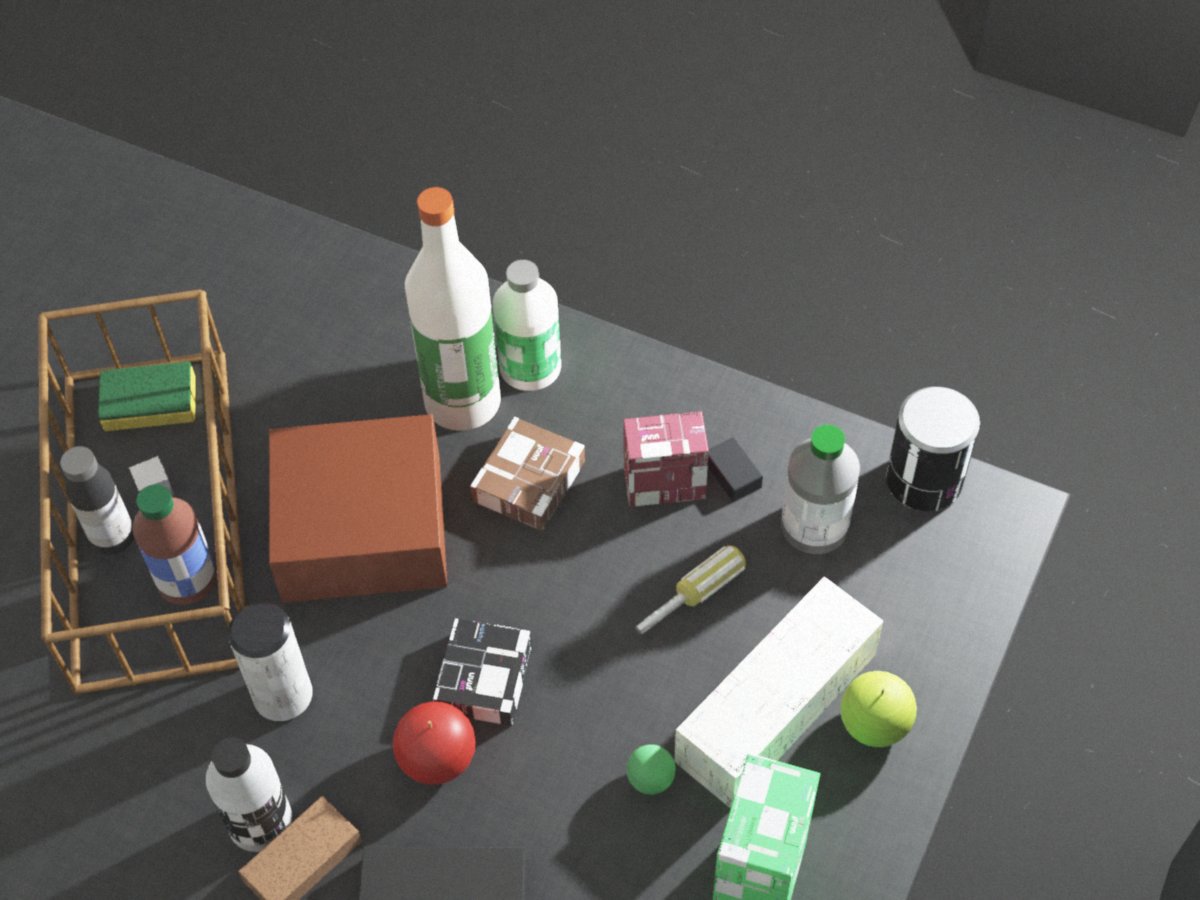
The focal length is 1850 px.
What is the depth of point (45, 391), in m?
1.74
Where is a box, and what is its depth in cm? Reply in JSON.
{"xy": [355, 508], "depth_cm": 169.8}
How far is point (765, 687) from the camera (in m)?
1.60
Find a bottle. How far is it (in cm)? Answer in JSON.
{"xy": [527, 328], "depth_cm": 177.3}
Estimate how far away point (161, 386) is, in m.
1.84
